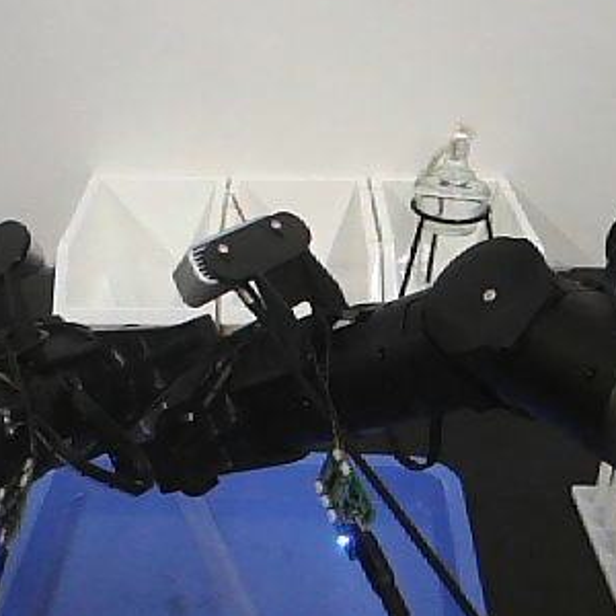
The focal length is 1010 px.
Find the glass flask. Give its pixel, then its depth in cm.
(454, 191), 101.4 cm
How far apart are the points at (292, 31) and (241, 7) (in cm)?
6.0
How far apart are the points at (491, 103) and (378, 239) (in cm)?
22.8
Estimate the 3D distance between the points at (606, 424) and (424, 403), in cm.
10.8
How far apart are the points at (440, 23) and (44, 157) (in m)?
0.458
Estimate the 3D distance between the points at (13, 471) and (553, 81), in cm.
83.3
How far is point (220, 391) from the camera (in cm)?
50.8
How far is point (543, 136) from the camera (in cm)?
111.1
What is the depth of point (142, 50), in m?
1.082
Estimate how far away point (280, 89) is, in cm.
110.0
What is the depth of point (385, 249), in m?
0.974
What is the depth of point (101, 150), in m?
1.128
